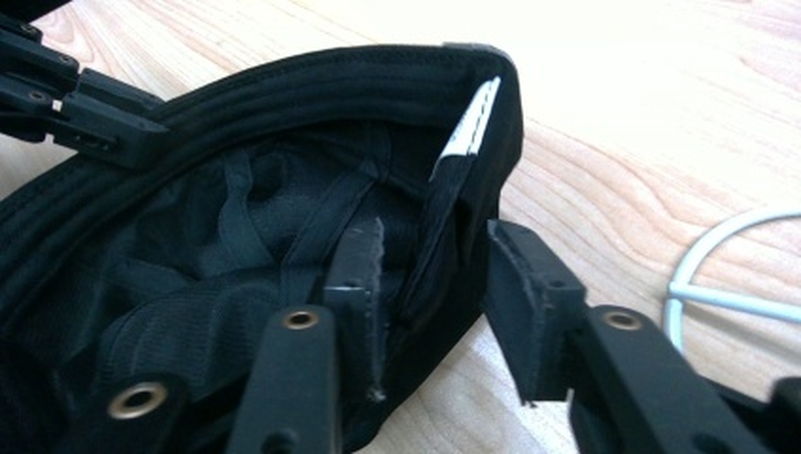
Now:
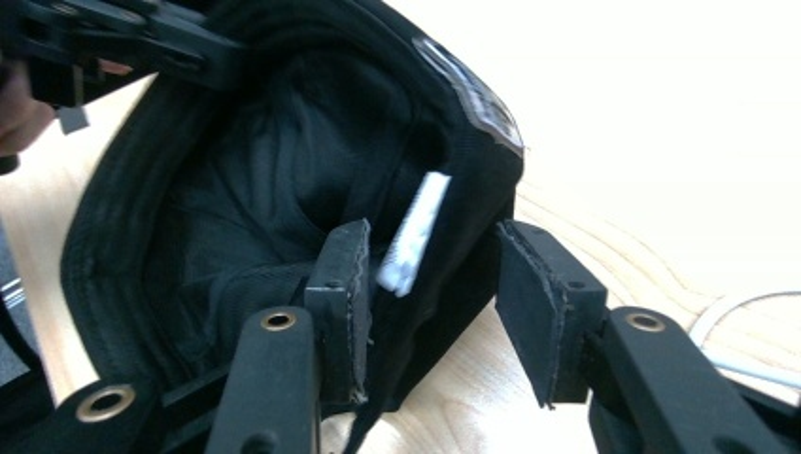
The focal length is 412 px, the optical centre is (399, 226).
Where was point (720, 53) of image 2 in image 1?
out of view
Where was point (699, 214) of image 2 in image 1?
[692, 133]
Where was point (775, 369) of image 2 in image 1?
[770, 302]
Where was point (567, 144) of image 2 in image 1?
[544, 60]
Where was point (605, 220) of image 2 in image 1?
[586, 145]
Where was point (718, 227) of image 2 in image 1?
[713, 146]
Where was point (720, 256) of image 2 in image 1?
[714, 179]
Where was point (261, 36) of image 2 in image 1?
moved
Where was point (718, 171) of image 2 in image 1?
[715, 81]
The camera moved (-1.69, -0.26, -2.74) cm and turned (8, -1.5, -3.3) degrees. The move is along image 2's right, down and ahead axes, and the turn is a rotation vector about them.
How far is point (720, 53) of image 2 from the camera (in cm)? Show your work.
Same point in image 1: out of view, so can't triangulate
Estimated depth ~ 31.1 cm
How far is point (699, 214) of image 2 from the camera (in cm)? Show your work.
Same point in image 1: (692, 133)
Lens distortion: small
With the camera's turn undone = (692, 133) rotated by (-8, 1.5, 3.3) degrees = (706, 208)
Parallax in x = 706 - 699 = 7 px, too small to triangulate
Estimated depth ~ 22.0 cm
